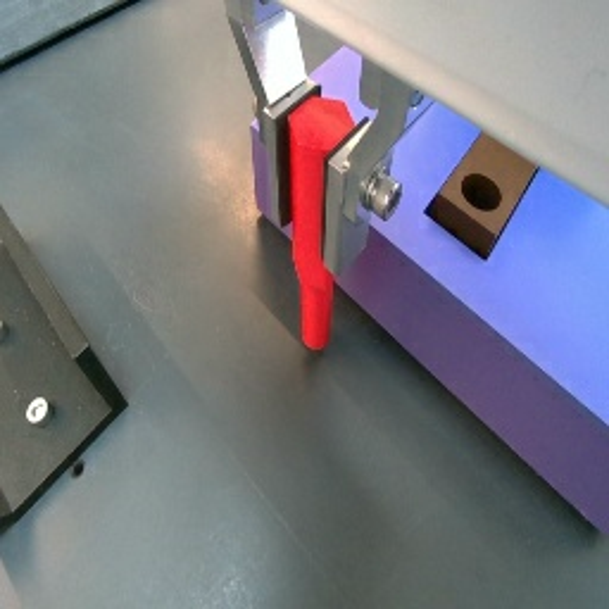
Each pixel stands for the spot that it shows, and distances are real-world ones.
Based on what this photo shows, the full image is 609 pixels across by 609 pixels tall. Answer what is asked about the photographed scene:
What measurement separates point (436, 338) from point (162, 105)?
247 millimetres

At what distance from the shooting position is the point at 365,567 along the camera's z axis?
16.4 cm

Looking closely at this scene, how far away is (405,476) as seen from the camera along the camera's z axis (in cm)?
18.1

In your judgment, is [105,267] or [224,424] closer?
[224,424]

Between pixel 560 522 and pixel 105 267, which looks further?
pixel 105 267

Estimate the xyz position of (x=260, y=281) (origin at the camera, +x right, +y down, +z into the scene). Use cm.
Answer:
(-2.3, -1.0, 22.6)

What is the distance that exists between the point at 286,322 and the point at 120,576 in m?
0.12

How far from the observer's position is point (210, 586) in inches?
6.26

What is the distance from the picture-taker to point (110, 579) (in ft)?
0.52

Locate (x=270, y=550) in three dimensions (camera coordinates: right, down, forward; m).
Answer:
(-0.012, 0.083, 0.166)

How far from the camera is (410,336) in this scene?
197 mm

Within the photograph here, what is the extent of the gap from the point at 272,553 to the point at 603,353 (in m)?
0.15

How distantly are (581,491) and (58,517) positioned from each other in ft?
0.78

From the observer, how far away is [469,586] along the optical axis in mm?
162

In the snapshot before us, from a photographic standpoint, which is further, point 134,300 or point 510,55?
point 134,300

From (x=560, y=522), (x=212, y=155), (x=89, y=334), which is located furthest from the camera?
(x=212, y=155)

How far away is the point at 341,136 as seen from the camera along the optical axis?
0.405ft

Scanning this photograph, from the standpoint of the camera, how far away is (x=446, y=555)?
167mm

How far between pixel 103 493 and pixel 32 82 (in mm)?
273

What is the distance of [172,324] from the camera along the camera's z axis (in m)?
0.21

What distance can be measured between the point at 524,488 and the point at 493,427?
26 mm

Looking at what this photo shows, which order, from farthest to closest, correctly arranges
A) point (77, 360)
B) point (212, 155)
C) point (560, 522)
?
point (212, 155) → point (560, 522) → point (77, 360)

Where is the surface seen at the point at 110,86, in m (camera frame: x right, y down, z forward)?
(-0.154, -0.134, 0.303)
